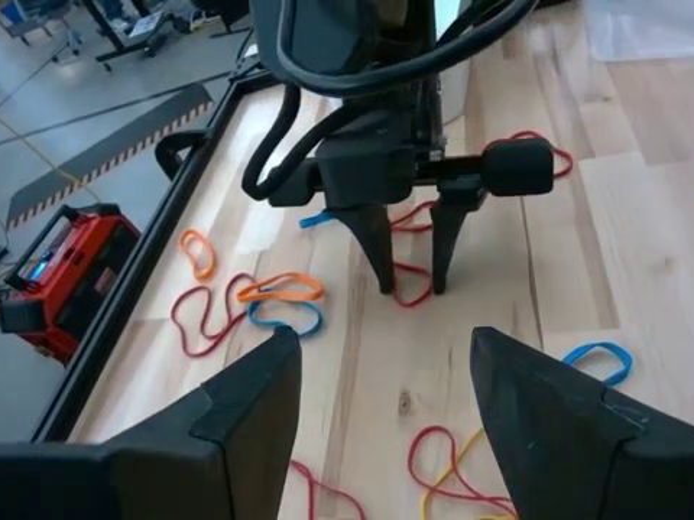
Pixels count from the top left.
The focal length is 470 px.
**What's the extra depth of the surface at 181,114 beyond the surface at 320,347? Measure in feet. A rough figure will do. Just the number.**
9

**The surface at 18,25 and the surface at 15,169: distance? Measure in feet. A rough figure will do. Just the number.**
8

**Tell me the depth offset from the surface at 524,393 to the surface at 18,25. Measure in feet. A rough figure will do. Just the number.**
16

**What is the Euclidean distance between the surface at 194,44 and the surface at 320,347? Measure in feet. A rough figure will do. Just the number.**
13

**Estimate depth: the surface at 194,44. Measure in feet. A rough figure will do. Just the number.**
13

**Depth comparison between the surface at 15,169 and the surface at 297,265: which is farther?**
surface at 15,169

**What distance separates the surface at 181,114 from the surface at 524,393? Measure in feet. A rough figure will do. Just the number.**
11

